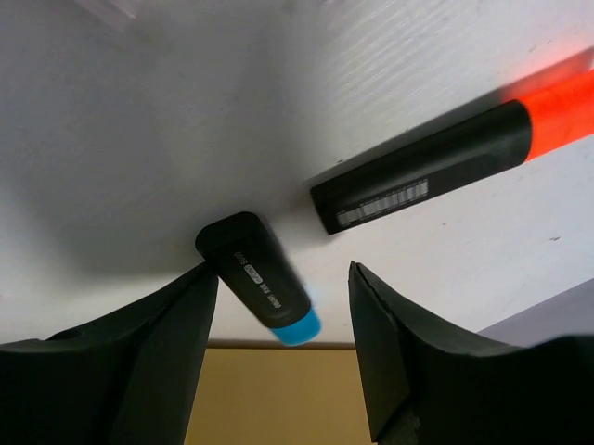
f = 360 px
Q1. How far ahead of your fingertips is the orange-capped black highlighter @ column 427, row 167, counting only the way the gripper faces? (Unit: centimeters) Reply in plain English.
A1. The orange-capped black highlighter @ column 427, row 167 lies ahead of the gripper tips, along the gripper axis, by 0.9 centimetres.

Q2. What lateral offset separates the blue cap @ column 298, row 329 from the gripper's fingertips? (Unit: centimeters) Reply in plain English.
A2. Measured left/right from the fingertips, the blue cap @ column 298, row 329 sits 0.7 centimetres right.

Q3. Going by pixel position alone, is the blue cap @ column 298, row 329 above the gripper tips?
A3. No.

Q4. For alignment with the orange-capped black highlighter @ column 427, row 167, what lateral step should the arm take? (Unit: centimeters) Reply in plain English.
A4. Seen from the wrist camera, the orange-capped black highlighter @ column 427, row 167 is offset from the fingertips by 4.9 centimetres right.

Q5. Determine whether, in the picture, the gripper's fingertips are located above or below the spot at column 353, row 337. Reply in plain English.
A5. The gripper's fingertips appear above the spot at column 353, row 337 in the picture.

